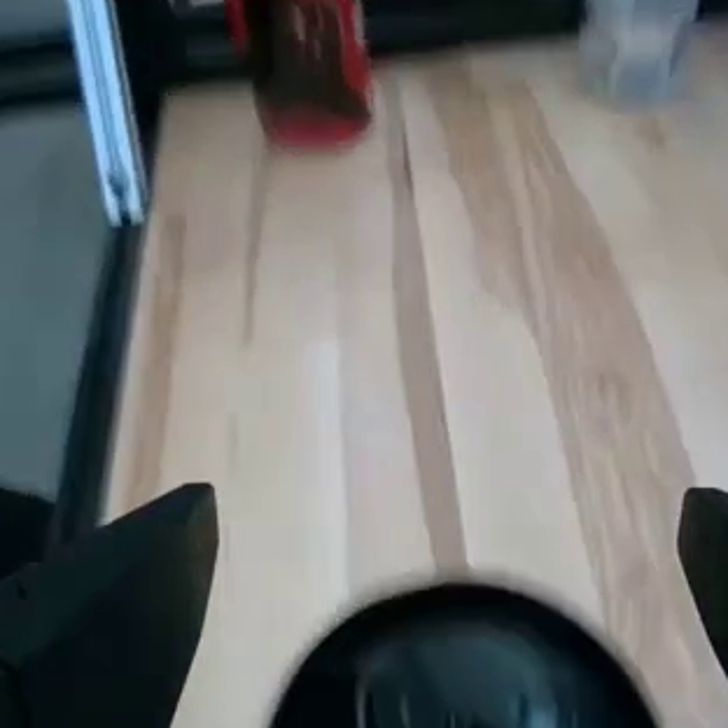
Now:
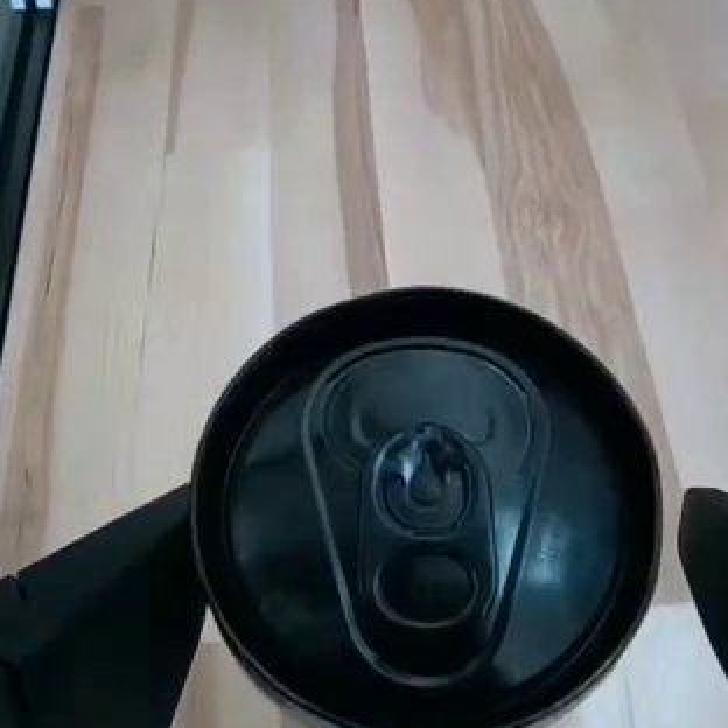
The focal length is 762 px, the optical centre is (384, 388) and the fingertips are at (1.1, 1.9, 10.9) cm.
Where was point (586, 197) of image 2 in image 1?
[639, 365]
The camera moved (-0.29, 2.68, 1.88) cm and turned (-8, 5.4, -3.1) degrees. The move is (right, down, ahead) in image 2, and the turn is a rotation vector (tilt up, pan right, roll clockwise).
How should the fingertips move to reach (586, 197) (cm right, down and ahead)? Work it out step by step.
Match in image 1: (639, 365)
Lens distortion: small
With the camera's turn undone = (639, 365) rotated by (8, -5.4, 3.1) degrees = (568, 271)
Parallax in y = 271 - 197 = 74 px
Pixels from centre = 271 - 388 = -117 px
Depth = (focal length * move down - pixels from centre * move ahead) / parallax = (762 * 2.68 - (-117) * 1.88) / 74 = (2042.16 - (-219.96)) / 74 = 2262.12 / 74 = 30.6 cm
Right of the camera = (x - centre x) * depth / focal length = (586 - 384) * 30.6 / 762 = 8.1 cm
Down from the camera = (y - centre y) * depth / focal length = (197 - 388) * 30.6 / 762 = -7.7 cm
From the fingertips = (right, down, depth) - fingertips = (8.1, -7.7, 30.6) - (1.1, 1.9, 10.9) = (7.0, -9.6, 19.7) cm
Between the fingers? no
